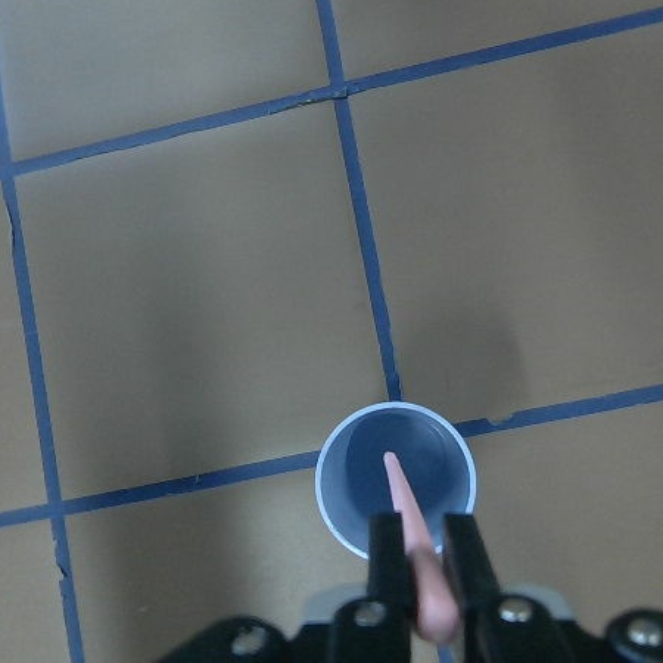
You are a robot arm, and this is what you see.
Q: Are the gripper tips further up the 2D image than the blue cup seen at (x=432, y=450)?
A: No.
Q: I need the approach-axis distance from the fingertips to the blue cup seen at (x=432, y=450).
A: 24.2 cm or so.
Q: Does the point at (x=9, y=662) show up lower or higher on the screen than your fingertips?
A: In the image, the point at (x=9, y=662) appears lower than the fingertips.
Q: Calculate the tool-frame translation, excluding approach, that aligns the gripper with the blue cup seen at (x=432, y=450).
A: The gripper should go 2.3 cm right and 4.8 cm down.
